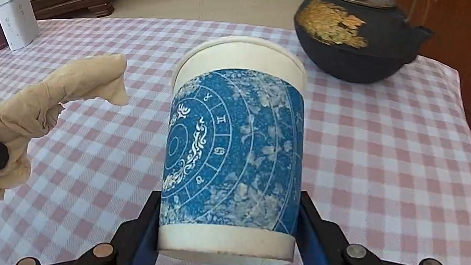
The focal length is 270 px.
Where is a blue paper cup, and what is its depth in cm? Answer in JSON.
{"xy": [236, 131], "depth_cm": 8.7}
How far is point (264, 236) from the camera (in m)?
0.078
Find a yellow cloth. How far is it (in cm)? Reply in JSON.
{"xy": [28, 115], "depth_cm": 12.8}
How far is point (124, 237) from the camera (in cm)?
8.1
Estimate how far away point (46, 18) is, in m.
1.729
